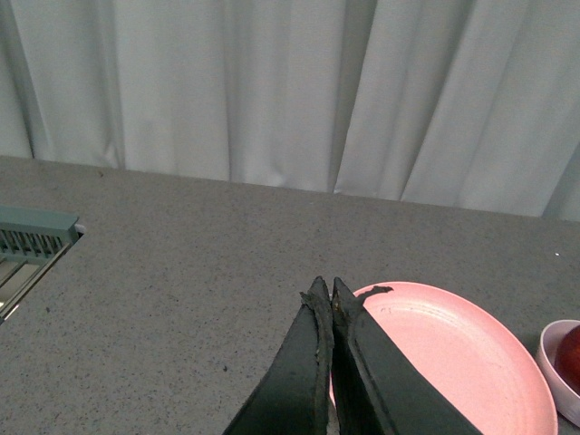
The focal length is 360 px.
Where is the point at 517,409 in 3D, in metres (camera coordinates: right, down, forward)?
(0.224, 0.183, 0.352)

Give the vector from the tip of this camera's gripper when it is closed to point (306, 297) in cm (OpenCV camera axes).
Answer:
(-0.6, 0.0, -1.4)

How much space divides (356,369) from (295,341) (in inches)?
0.51

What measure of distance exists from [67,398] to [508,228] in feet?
2.23

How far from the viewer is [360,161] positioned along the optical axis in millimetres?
635

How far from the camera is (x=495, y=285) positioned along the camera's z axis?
506 millimetres

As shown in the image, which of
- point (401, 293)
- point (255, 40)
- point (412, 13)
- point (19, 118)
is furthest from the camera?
point (19, 118)

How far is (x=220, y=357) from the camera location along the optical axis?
1.260ft

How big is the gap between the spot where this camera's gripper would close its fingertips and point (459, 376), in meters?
0.35

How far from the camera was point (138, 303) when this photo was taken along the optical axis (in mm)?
438

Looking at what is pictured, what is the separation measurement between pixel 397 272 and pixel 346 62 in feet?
1.08

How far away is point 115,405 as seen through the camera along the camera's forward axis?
338 millimetres

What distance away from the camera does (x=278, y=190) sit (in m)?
0.67

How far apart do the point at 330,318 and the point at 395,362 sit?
19 millimetres

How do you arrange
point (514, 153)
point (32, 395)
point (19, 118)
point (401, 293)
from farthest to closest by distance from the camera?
point (19, 118), point (514, 153), point (401, 293), point (32, 395)

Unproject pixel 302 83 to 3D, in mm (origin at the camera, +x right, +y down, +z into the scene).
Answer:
(21, -221, 573)

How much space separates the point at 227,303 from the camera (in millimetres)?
445

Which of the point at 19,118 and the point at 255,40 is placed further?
the point at 19,118

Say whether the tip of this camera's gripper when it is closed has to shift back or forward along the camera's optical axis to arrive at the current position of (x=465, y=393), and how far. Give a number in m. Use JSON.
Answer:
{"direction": "forward", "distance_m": 0.261}

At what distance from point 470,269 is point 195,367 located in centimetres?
40.6

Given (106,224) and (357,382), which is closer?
(357,382)

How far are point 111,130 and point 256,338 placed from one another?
51.0 cm

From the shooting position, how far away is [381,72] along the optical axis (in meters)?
0.54

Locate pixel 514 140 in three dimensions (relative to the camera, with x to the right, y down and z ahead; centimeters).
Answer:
(37.1, -13.6, 59.1)

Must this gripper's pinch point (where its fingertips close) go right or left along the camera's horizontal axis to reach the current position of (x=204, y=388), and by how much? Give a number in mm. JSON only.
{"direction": "left", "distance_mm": 94}

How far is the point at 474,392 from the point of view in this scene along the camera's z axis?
1.195 feet

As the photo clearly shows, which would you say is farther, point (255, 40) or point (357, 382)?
point (255, 40)
